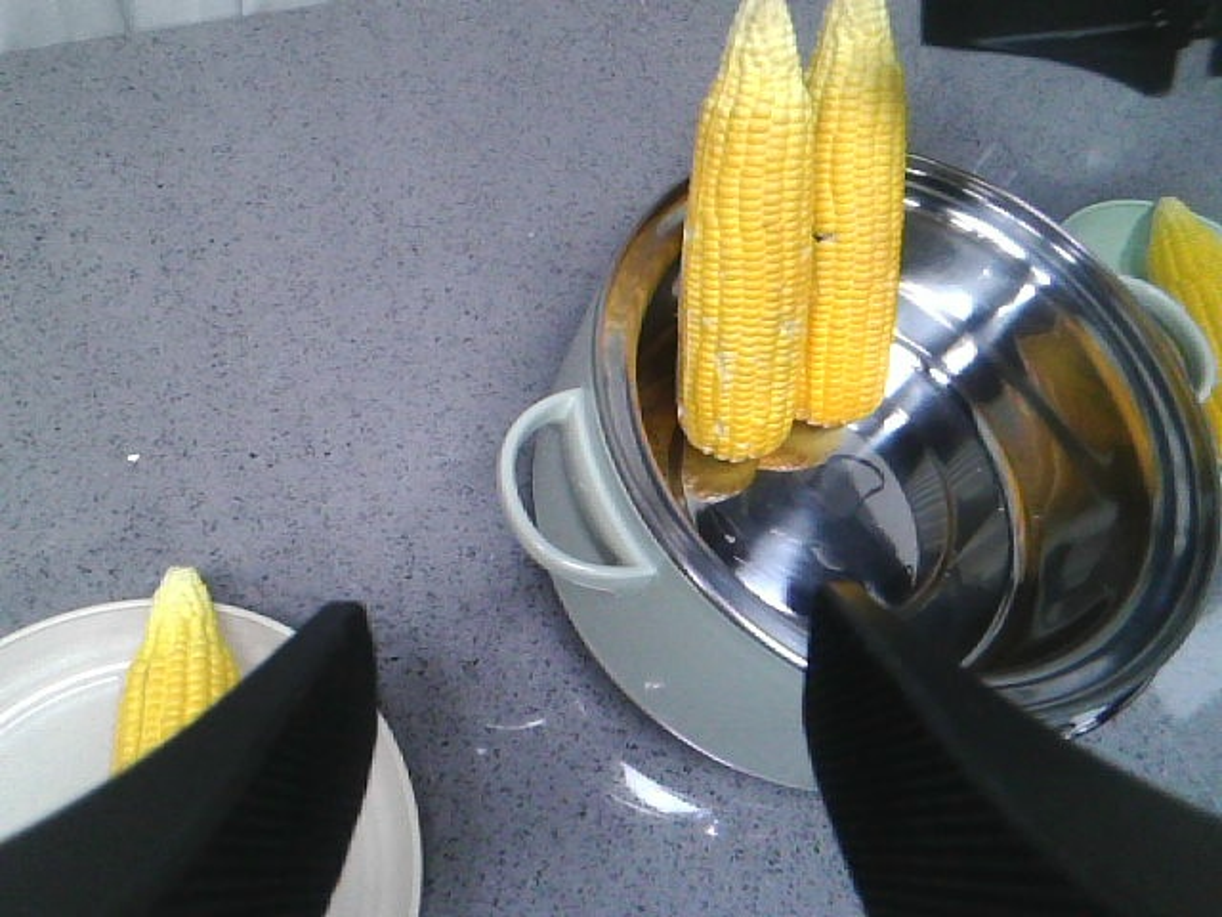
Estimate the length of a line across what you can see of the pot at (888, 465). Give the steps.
Real size ≈ 26.0 cm
Endpoints: (708, 753), (1045, 218)
Size in pixels = √((1045 - 708)² + (753 - 218)²) = 632 px
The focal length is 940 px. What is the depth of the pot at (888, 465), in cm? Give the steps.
Depth = focal length · real size / size in pixels = 940 · 26.0 / 632 = 38.7 cm
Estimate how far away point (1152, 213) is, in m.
0.59
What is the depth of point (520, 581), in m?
0.42
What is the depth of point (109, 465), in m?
0.41
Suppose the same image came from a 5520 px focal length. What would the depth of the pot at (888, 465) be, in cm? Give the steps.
Depth = focal length · real size / size in pixels = 5520 · 26.0 / 632 = 227.1 cm
